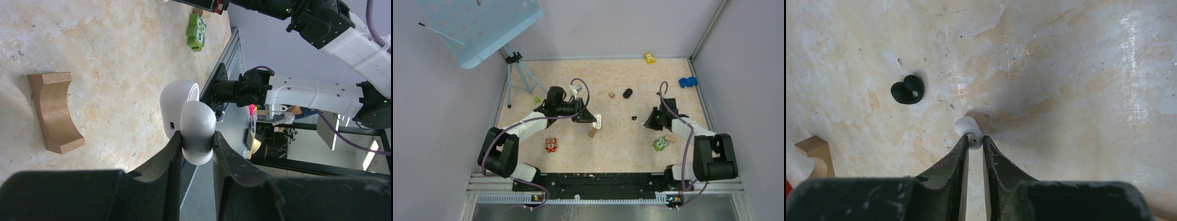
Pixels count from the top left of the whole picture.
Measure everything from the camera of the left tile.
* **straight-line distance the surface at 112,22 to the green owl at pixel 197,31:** 21.2 centimeters
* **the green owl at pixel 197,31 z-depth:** 42.8 centimeters
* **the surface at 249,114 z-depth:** 100.8 centimeters
